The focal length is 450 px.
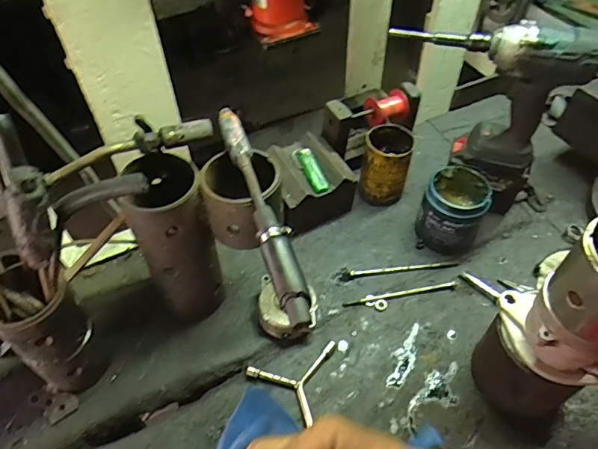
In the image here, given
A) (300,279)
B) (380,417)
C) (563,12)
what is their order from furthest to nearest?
1. (563,12)
2. (380,417)
3. (300,279)

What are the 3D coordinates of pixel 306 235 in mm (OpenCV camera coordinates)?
(13, 17, 732)

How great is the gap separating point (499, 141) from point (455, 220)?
0.143 m

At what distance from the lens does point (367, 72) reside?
1357 mm

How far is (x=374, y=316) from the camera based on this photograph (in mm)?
647

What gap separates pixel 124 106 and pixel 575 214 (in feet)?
2.479

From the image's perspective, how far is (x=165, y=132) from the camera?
50.5 centimetres

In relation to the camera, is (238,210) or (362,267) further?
(362,267)

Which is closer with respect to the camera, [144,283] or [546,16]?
[144,283]

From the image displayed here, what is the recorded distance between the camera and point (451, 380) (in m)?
0.593

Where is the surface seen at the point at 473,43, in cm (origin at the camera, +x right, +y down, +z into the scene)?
(23.0, -23.8, 60.0)

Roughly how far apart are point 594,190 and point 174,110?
0.717m

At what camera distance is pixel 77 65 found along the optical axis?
652mm

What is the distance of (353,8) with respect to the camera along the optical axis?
1.206m

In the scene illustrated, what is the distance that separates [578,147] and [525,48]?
0.980 ft

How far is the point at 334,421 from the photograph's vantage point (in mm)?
329

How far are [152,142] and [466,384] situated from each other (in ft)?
1.604

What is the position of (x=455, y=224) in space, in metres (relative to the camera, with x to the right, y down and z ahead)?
(0.227, 0.001, 0.658)

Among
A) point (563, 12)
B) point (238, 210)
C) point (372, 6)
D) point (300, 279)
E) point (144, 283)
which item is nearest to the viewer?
point (300, 279)

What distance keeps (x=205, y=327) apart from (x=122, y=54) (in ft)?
1.354

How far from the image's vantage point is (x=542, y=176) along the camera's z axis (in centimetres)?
84.4

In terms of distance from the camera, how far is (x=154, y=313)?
656 millimetres

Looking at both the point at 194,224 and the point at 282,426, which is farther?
the point at 194,224
